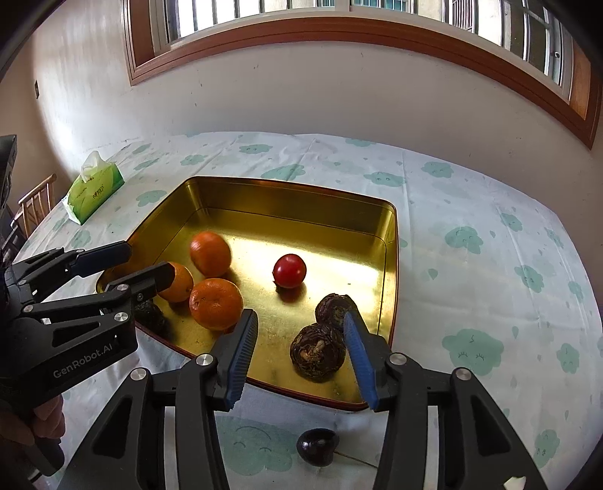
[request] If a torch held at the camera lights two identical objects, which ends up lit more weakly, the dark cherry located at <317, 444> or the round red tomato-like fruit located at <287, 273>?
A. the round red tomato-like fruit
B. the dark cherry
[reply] A
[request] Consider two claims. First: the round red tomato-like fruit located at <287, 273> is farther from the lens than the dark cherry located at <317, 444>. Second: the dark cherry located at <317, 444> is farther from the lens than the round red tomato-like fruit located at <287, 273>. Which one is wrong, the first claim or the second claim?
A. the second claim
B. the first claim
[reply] A
